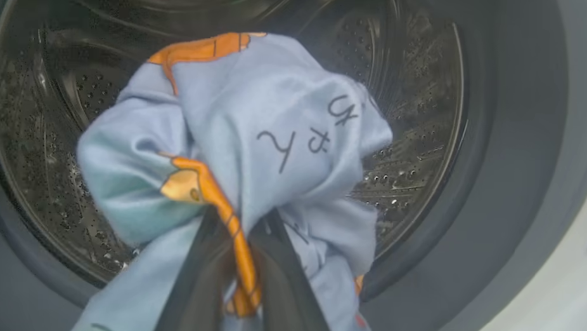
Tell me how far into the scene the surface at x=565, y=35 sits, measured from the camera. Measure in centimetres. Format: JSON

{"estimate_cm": 11.3}

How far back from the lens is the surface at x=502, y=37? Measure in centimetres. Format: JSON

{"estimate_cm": 12.6}

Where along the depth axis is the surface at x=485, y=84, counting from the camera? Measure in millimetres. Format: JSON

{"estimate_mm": 154}

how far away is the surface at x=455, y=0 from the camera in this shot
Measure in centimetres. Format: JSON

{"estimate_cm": 12.5}

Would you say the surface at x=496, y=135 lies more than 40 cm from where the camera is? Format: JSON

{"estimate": false}

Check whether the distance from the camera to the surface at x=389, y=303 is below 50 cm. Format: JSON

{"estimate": true}

